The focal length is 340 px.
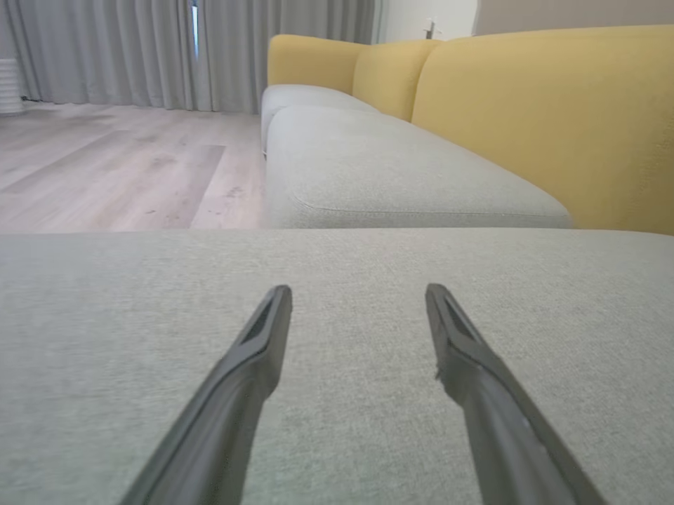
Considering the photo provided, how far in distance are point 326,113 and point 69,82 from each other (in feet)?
10.030

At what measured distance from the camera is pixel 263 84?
10.773ft

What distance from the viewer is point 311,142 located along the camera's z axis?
2.628ft

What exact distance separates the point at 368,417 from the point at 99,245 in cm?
26.1

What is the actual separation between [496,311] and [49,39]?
3988 millimetres

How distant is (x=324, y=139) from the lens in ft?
2.674

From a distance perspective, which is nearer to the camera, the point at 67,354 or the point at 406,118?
the point at 67,354

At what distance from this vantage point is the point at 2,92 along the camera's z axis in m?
2.322

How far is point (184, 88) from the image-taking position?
125.05 inches

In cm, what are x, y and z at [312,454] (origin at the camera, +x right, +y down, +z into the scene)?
(-1.0, 8.3, 13.7)

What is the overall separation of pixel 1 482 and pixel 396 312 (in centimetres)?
19.5

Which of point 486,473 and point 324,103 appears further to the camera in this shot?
point 324,103

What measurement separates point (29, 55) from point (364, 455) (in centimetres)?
407.3

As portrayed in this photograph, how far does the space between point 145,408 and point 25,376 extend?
0.064 m

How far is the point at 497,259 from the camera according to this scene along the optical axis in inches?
12.00

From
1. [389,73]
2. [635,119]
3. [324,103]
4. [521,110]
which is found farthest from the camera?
[389,73]

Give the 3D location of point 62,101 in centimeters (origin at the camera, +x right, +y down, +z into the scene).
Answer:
(-237.6, -131.0, 305.4)

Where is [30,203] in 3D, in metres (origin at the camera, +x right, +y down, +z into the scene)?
(-1.068, -0.170, 1.224)

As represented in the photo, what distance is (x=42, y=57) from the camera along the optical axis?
2.879 meters

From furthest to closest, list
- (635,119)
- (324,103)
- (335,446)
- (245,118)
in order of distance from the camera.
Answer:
(245,118) > (324,103) > (635,119) > (335,446)

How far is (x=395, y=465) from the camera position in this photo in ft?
0.440

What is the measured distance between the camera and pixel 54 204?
1.233 m

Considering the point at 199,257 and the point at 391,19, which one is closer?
the point at 199,257
